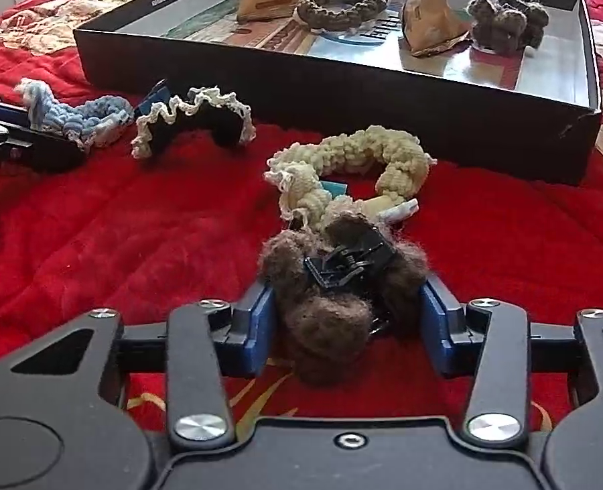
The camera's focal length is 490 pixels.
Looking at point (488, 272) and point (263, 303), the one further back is point (488, 272).
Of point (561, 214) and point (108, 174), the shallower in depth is point (561, 214).
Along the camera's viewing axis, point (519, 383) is 69 millimetres out.
